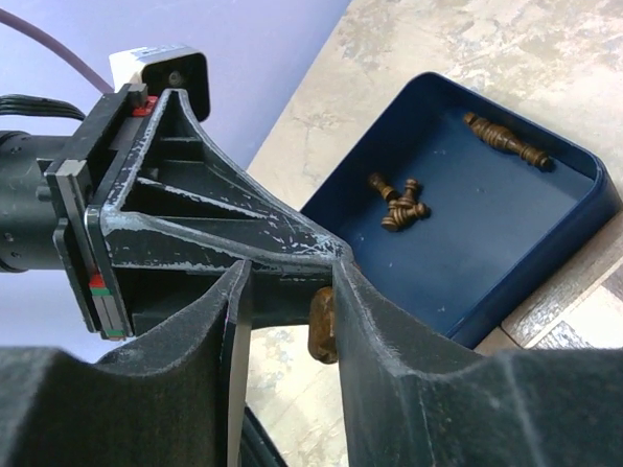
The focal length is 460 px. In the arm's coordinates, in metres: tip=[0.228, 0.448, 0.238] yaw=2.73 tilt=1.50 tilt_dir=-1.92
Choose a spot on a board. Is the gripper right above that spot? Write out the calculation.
Board: at (582, 312)
Spot straight below the gripper: (292, 269)
Offset right in the picture ≈ 0.045 m
Offset up in the picture ≈ 0.032 m, after correcting for the viewing angle (in raw pixels, the point is below the landing spot)
Picture right, in the arm's axes = (cos(yaw), sin(yaw)) = (cos(2.73), sin(2.73)) = (-0.916, 0.400)
Picture up, in the arm's axes = (-sin(yaw), cos(yaw)) = (-0.400, -0.916)
Move = offset right * picture right + offset up * picture up = 0.045 * (-0.916, 0.400) + 0.032 * (-0.400, -0.916) = (-0.054, -0.011) m
Goal = tip + move = (0.228, 0.448) + (-0.054, -0.011) = (0.174, 0.437) m
Length of the move = sqrt((-0.054)^2 + (-0.011)^2) = 0.055 m
Lined up (within 0.02 m)? 0.055 >= 0.02, so no
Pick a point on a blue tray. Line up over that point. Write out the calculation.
Blue tray: at (459, 267)
Spot straight below the gripper: (292, 269)
Offset right in the picture ≈ -0.028 m, after correcting for the viewing angle (in raw pixels, the point is right of the landing spot)
Offset up in the picture ≈ 0.095 m
Picture right, in the arm's axes = (cos(yaw), sin(yaw)) = (cos(2.73), sin(2.73)) = (-0.916, 0.400)
Picture up, in the arm's axes = (-sin(yaw), cos(yaw)) = (-0.400, -0.916)
Move = offset right * picture right + offset up * picture up = -0.028 * (-0.916, 0.400) + 0.095 * (-0.400, -0.916) = (-0.012, -0.098) m
Goal = tip + move = (0.228, 0.448) + (-0.012, -0.098) = (0.216, 0.350) m
Length of the move = sqrt((-0.012)^2 + (-0.098)^2) = 0.099 m
Lined up before the move (within 0.02 m)? 0.099 >= 0.02, so no
